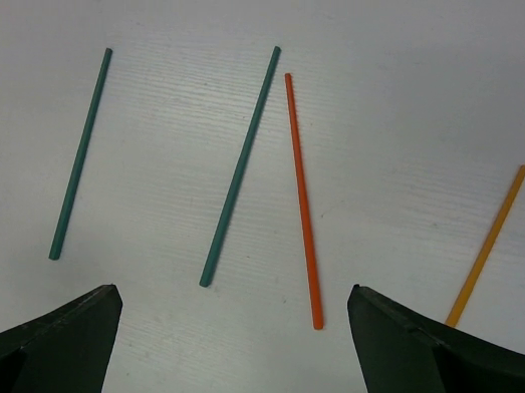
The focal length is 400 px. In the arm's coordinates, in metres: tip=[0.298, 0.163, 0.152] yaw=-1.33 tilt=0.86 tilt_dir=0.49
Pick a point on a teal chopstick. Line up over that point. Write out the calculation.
Teal chopstick: pixel (231, 198)
Spot straight below the gripper: (289, 260)
Gap right in the picture ≈ -0.044 m
Gap up in the picture ≈ 0.047 m
Picture right, in the arm's axes = (cos(yaw), sin(yaw)) = (cos(-1.33), sin(-1.33)) = (0.238, -0.971)
Picture up, in the arm's axes = (-sin(yaw), cos(yaw)) = (0.971, 0.238)
Move = gap right × picture right + gap up × picture up = -0.044 × (0.238, -0.971) + 0.047 × (0.971, 0.238) = (0.035, 0.054) m
New position = tip + move = (0.298, 0.163) + (0.035, 0.054) = (0.333, 0.217) m
Length of the move = √(0.035² + 0.054²) = 0.064 m
Lined up to begin with (within 0.02 m)? 0.064 ≥ 0.02, so no
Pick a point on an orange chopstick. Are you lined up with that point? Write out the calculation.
Orange chopstick: pixel (309, 246)
Spot straight below the gripper: (289, 260)
Gap right in the picture ≈ 0.015 m
Gap up in the picture ≈ 0.011 m
Picture right, in the arm's axes = (cos(yaw), sin(yaw)) = (cos(-1.33), sin(-1.33)) = (0.238, -0.971)
Picture up, in the arm's axes = (-sin(yaw), cos(yaw)) = (0.971, 0.238)
Move = gap right × picture right + gap up × picture up = 0.015 × (0.238, -0.971) + 0.011 × (0.971, 0.238) = (0.014, -0.012) m
New position = tip + move = (0.298, 0.163) + (0.014, -0.012) = (0.312, 0.151) m
Length of the move = √(0.014² + (-0.012)²) = 0.018 m
Lined up (within 0.02 m)? 0.018 < 0.02, so yes
